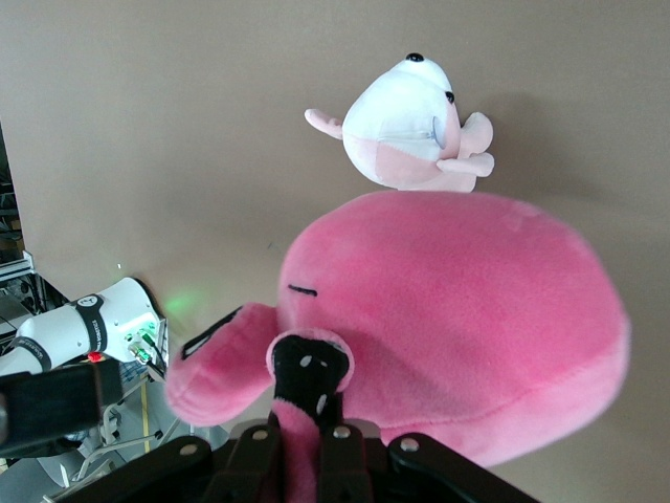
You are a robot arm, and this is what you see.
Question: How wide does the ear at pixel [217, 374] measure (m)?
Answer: It's about 0.048m across.

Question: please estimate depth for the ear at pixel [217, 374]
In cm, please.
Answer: Approximately 15.8cm.

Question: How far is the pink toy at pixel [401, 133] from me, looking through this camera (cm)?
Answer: About 32.5cm from the camera.

